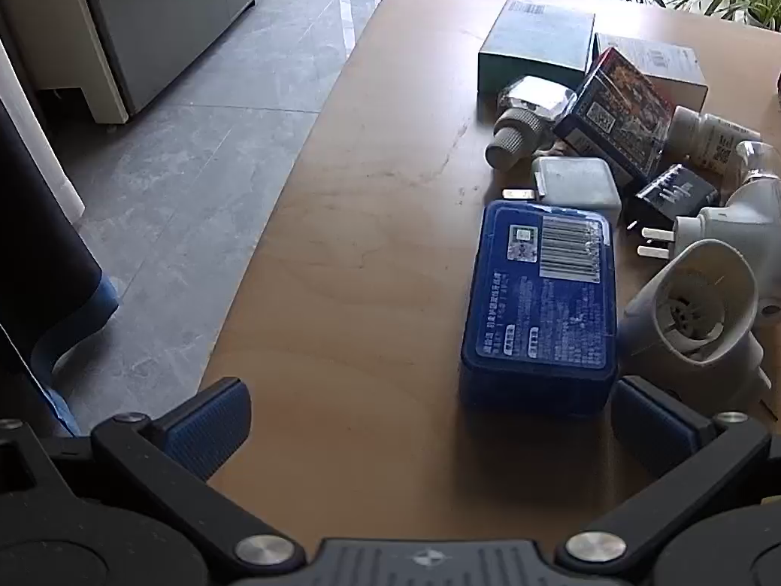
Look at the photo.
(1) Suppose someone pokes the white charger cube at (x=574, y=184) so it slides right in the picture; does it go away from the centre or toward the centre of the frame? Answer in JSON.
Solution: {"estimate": "away from the centre"}
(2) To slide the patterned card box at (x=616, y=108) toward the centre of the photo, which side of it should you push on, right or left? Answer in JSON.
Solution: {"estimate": "right"}
